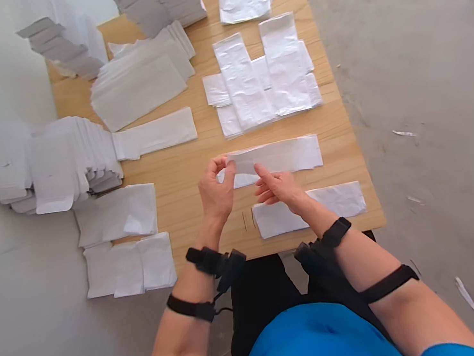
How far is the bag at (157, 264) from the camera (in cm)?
54.9
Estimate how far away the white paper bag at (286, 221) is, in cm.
50.3
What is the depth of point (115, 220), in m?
0.570
